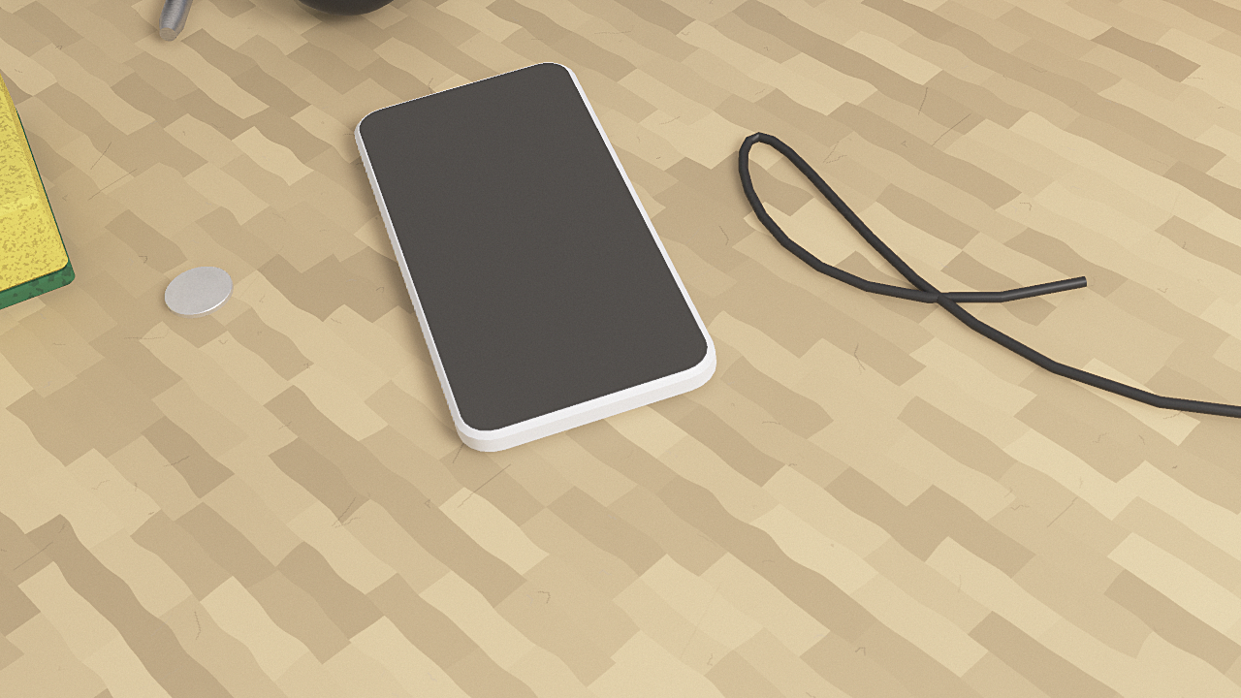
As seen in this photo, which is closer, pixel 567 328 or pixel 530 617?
pixel 530 617

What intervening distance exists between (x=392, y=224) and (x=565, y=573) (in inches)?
5.75

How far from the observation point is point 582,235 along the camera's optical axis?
1.823 feet

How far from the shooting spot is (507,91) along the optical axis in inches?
24.00

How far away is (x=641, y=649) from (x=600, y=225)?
151 millimetres

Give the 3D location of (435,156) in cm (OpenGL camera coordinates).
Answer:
(-6.0, 6.2, -59.0)

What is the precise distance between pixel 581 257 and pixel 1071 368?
0.148m

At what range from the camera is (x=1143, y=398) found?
49.3 cm

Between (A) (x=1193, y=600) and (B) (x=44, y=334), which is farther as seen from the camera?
(B) (x=44, y=334)

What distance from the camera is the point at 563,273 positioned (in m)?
0.545

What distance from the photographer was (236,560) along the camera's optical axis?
0.493 metres

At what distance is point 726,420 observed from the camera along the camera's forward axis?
508 mm

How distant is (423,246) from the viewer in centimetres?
56.0

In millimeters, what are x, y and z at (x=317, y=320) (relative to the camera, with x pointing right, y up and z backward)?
(-92, 9, -555)

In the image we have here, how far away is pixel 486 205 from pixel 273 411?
0.313 ft

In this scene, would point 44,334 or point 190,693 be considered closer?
point 190,693

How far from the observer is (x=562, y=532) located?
48.7 centimetres
